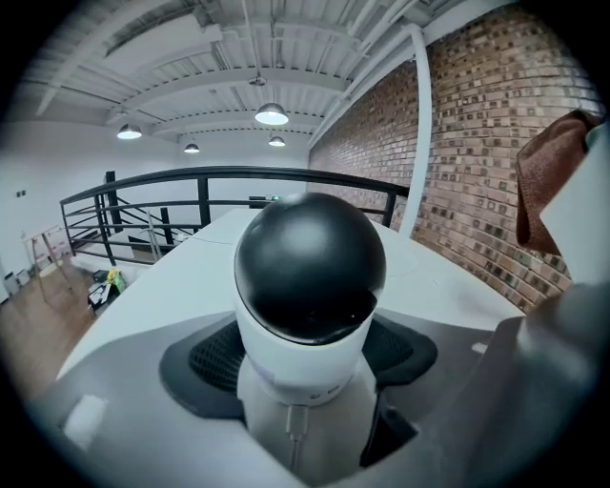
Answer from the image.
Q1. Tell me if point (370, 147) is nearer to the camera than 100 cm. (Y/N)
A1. N

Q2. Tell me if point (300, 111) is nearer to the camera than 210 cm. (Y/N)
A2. N

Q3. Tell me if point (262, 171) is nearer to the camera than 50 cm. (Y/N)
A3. N

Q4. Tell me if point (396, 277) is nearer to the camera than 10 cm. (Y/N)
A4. N

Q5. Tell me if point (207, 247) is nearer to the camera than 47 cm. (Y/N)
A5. Y

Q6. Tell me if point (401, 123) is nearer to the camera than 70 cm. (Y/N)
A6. N

